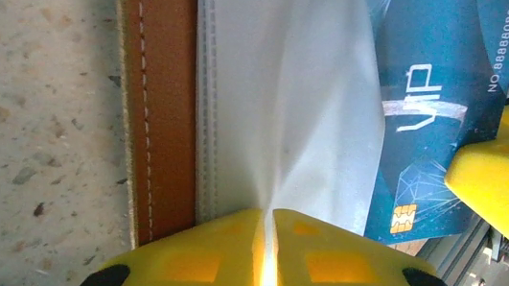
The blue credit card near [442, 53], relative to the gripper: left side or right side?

The side of the gripper that the blue credit card near [442, 53] is on is the right.

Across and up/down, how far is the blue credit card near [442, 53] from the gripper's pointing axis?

The in-plane displacement from the gripper axis to the blue credit card near [442, 53] amounts to 4.8 centimetres to the right and 3.6 centimetres up.

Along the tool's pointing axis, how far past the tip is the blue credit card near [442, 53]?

The fingertips would draw even with the blue credit card near [442, 53] after a forward move of 2.9 centimetres.

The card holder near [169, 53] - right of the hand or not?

no

